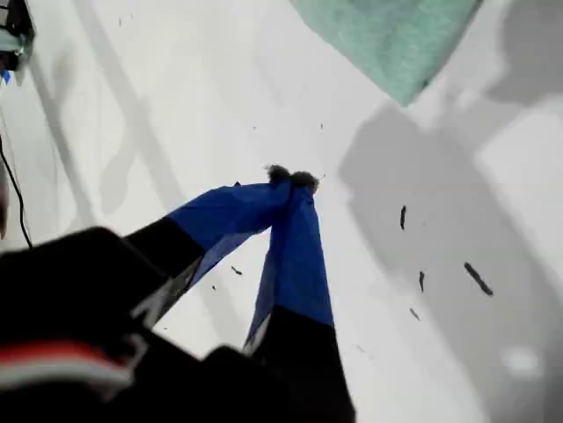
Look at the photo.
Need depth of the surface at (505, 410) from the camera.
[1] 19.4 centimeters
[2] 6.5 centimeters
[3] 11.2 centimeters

[1]

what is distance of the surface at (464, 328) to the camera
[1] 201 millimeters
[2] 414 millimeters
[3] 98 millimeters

[1]

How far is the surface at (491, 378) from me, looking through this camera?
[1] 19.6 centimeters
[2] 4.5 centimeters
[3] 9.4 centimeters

[1]

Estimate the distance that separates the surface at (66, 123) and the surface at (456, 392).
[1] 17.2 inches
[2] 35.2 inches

[1]

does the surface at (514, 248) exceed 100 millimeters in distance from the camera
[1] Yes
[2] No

[1]

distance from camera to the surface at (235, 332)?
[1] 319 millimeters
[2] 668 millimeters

[1]

